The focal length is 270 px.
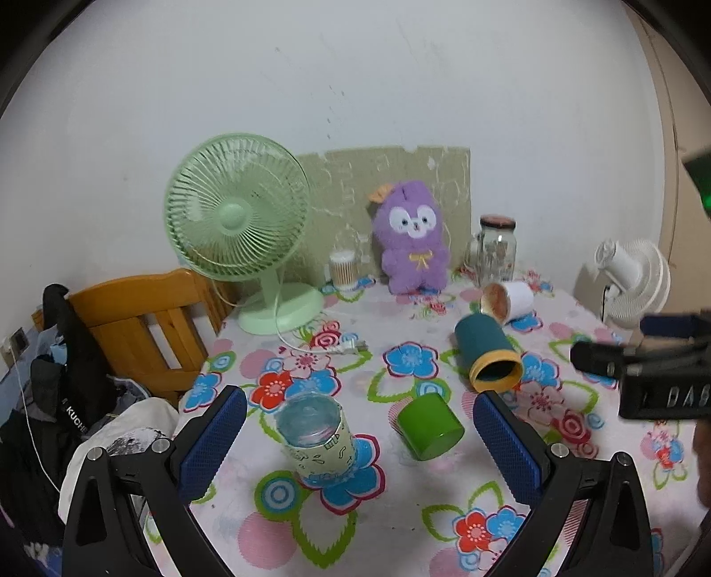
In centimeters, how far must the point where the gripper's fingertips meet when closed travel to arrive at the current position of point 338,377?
22.7

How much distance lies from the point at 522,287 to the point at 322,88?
1.713 feet

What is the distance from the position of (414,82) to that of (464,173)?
0.23 metres

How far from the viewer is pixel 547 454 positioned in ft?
0.20

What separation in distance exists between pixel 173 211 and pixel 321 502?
398 millimetres

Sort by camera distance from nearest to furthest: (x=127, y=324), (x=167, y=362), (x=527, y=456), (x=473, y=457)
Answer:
(x=527, y=456), (x=473, y=457), (x=127, y=324), (x=167, y=362)

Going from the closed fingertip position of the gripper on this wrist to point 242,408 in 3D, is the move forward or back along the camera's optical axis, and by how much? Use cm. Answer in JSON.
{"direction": "back", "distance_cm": 2.6}

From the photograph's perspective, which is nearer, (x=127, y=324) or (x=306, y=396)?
(x=306, y=396)

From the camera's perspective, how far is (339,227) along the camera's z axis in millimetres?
556

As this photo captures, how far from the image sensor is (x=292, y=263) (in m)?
0.58

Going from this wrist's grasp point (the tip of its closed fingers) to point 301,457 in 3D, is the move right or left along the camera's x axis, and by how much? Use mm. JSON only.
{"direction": "left", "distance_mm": 46}

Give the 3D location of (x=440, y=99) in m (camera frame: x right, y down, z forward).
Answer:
(0.175, -0.446, 0.432)

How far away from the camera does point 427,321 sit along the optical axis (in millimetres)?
439

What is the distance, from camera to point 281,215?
0.34 m

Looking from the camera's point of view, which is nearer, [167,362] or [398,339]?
[398,339]

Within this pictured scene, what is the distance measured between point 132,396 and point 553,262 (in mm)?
1342

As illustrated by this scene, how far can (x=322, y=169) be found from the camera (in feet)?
1.61

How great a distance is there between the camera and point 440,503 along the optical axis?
188mm

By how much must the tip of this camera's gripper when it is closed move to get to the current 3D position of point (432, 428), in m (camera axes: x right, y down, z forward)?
(0.065, 0.068, 0.084)

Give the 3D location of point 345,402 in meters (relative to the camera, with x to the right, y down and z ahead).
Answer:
(-0.014, 0.110, 0.310)

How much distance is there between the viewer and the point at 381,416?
286mm

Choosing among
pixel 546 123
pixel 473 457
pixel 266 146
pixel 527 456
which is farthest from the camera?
pixel 546 123

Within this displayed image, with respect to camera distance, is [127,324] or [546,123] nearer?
[546,123]

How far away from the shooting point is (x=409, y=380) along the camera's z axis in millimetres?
329

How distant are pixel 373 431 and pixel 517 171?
64.6 centimetres

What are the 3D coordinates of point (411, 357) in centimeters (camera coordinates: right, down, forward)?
(7.3, 6.6, 36.7)

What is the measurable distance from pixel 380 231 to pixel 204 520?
0.52m
